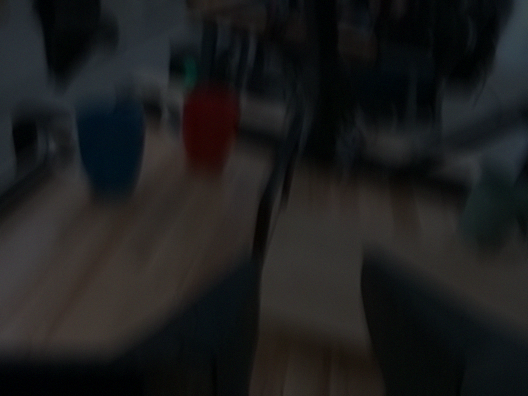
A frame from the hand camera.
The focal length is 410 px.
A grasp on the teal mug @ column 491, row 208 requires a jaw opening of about 8.3 cm.
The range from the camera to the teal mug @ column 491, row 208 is 60.0 cm.
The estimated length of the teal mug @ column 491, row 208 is 12.4 cm.
